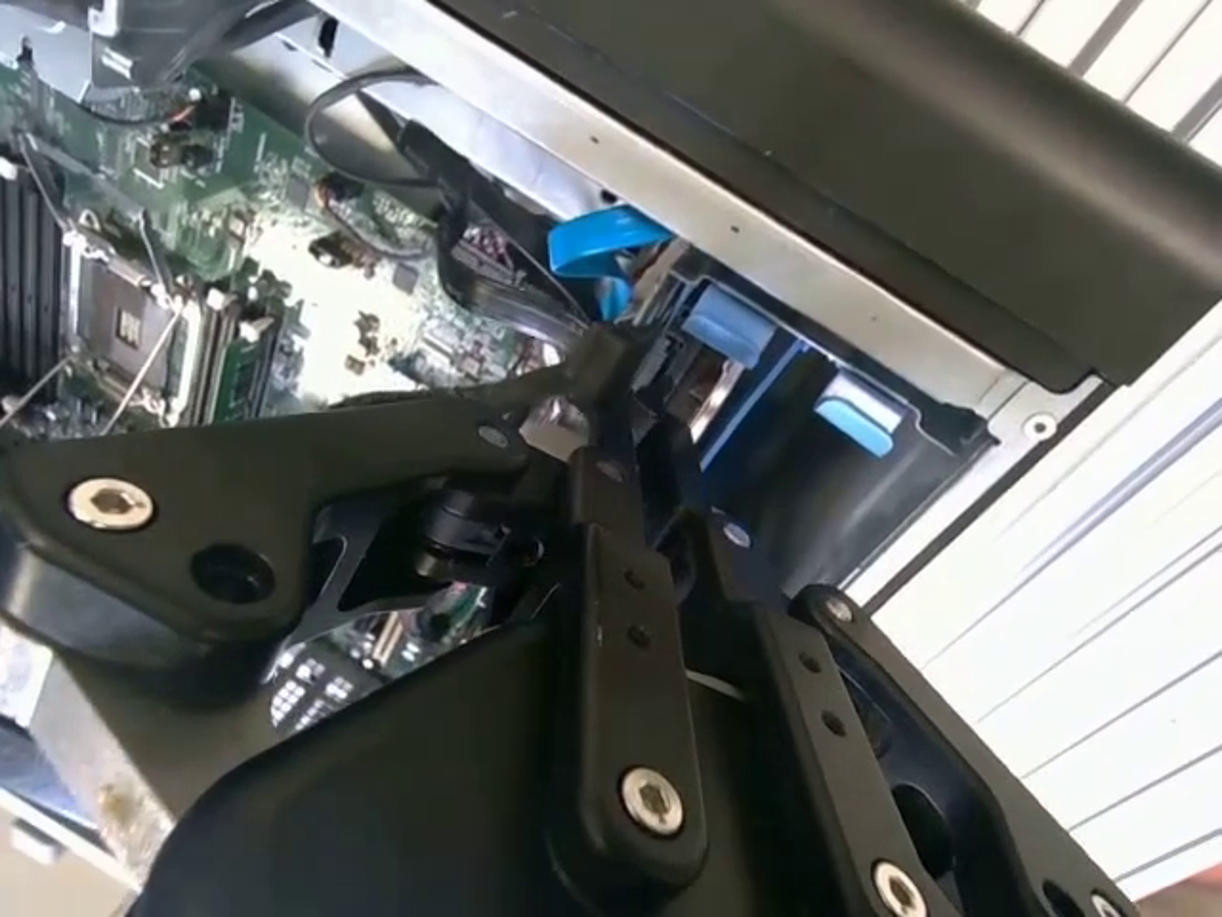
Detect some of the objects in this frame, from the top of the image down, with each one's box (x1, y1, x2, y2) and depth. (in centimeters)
1. green motherboard: [0, 65, 533, 436]; 35.8 cm
2. black cable: [304, 67, 437, 189]; 21.2 cm
3. black cable: [395, 122, 592, 325]; 29.7 cm
4. black cable: [315, 189, 430, 262]; 32.6 cm
5. blue ribbon cable: [548, 204, 674, 321]; 14.5 cm

